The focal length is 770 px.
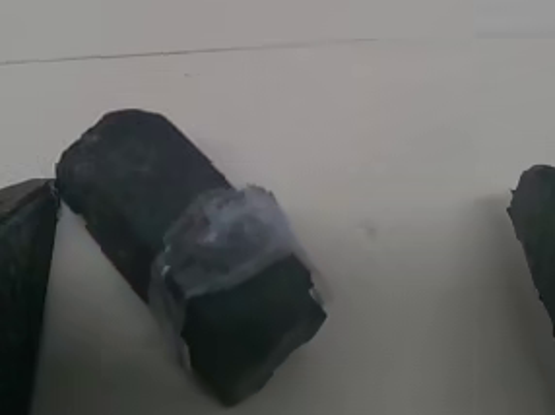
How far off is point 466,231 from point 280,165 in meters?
0.03

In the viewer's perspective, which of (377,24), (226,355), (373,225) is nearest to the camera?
(226,355)

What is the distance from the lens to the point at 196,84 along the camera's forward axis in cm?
12.6

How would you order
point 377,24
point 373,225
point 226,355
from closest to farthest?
point 226,355 → point 373,225 → point 377,24

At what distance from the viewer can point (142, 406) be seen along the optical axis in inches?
3.75

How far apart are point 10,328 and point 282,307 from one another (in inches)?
1.21

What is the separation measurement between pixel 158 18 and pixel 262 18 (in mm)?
19

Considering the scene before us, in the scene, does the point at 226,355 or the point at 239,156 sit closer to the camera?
the point at 226,355

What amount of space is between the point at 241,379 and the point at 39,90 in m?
0.06

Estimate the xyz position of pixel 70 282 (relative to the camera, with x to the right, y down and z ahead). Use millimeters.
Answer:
(-28, 10, 103)

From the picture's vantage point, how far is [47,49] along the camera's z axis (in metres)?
0.13

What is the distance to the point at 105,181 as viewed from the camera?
0.323 ft

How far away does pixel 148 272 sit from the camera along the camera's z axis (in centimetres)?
9.5

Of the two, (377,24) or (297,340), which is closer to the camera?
(297,340)

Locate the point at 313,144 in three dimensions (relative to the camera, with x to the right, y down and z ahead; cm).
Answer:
(0.5, -1.0, 12.1)

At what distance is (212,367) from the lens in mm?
92

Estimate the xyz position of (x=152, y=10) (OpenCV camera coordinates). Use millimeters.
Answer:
(-23, -36, 136)

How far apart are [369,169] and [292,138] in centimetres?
1.3

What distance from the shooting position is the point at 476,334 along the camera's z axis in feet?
0.34

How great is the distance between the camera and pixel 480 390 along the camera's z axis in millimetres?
100

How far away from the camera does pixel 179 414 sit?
96mm

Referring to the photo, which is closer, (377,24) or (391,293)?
(391,293)
